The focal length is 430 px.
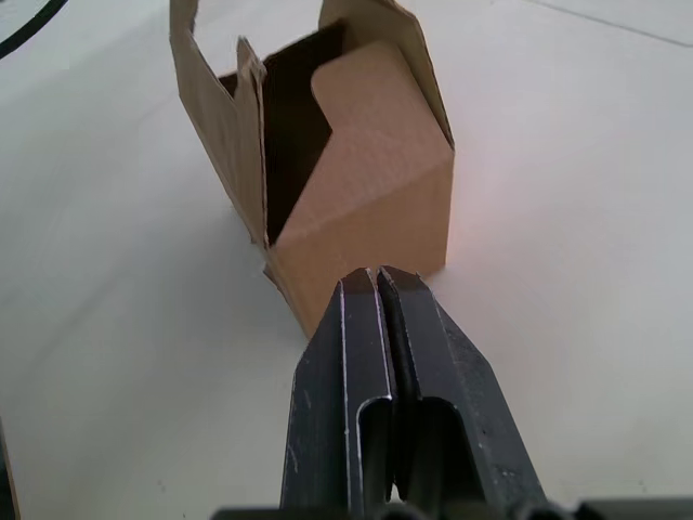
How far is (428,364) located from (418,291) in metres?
0.018

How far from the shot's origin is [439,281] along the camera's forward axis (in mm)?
178

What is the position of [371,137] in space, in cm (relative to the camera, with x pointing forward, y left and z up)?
(13.7, -0.8, 3.9)

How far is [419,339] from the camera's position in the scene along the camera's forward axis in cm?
6.7

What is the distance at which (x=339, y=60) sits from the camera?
0.448 feet

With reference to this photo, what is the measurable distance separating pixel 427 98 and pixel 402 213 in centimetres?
4.0

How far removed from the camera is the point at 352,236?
0.141 m

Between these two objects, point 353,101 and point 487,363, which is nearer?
point 487,363

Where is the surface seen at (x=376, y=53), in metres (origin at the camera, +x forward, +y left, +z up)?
(0.140, -0.010, 0.068)

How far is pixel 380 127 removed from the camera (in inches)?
5.43

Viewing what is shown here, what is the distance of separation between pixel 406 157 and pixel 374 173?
13mm

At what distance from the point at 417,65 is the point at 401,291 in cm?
9.5

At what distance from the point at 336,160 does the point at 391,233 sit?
3.4 cm

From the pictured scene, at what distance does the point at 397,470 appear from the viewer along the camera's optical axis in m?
0.066

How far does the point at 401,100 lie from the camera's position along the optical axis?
141 millimetres

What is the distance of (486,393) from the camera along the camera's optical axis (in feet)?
0.205

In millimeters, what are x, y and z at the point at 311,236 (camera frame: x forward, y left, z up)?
(132, 11, 6)

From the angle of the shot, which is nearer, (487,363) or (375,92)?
(487,363)

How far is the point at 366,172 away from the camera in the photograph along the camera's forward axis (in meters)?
0.136

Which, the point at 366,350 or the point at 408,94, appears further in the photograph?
the point at 408,94
